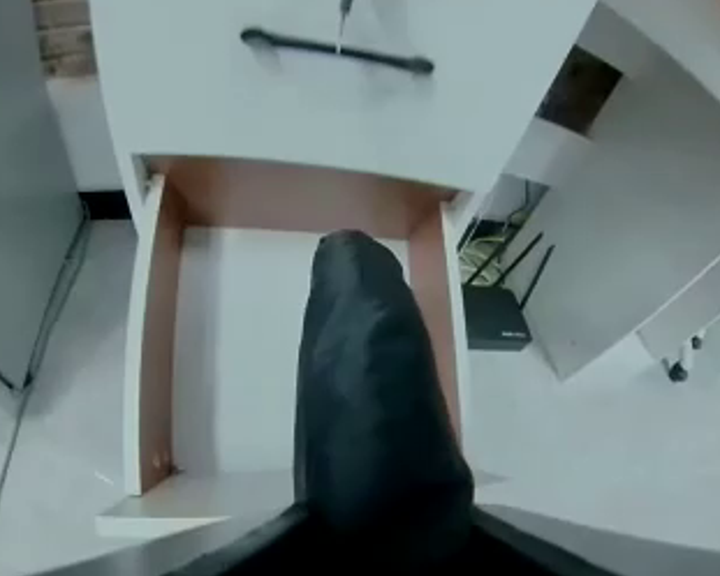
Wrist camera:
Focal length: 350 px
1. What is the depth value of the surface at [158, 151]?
That's 23.4 cm.
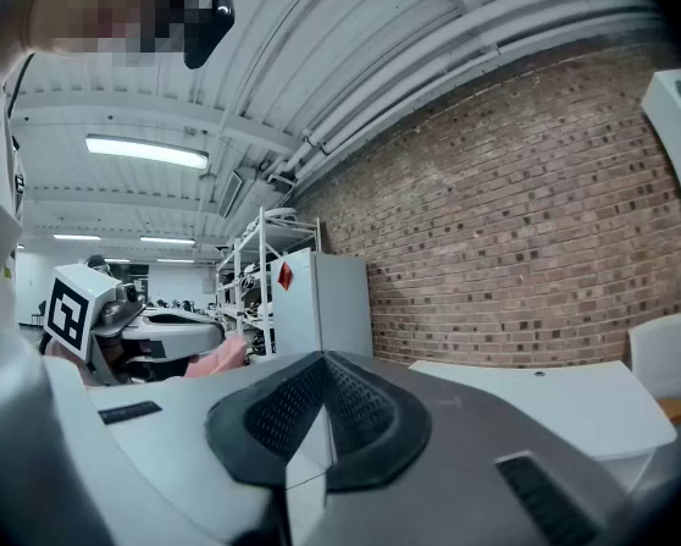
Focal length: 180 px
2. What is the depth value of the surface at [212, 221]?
That's 338.3 cm.
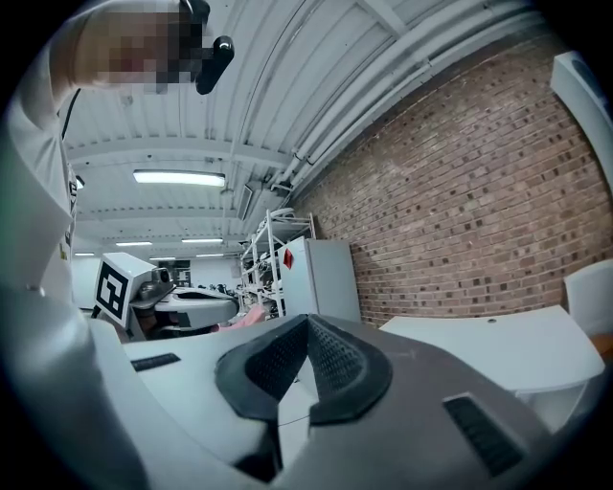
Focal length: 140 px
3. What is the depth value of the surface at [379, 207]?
That's 117.9 cm.
